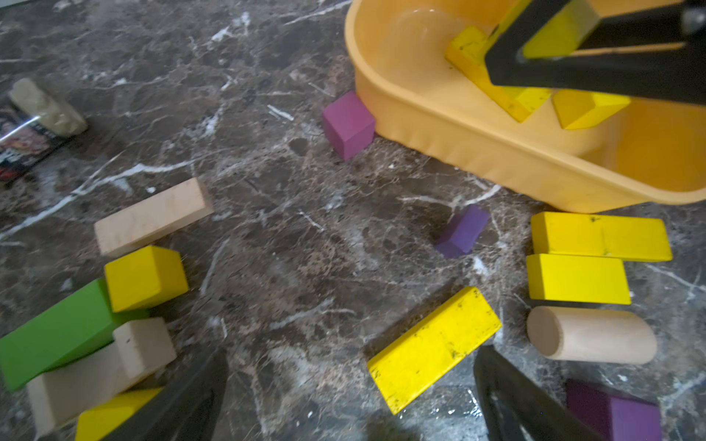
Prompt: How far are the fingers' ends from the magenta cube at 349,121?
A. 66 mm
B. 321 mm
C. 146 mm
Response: C

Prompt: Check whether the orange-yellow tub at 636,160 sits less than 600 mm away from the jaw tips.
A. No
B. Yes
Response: B

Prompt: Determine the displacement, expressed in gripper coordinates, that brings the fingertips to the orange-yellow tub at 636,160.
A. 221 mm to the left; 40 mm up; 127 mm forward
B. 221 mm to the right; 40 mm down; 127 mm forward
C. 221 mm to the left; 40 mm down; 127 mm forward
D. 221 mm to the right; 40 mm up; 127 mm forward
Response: D

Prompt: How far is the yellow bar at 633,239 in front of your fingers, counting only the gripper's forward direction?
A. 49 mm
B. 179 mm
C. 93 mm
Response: C

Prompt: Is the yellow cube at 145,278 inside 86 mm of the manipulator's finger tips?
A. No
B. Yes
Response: A

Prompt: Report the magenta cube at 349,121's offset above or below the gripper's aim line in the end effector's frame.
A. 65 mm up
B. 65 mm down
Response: A

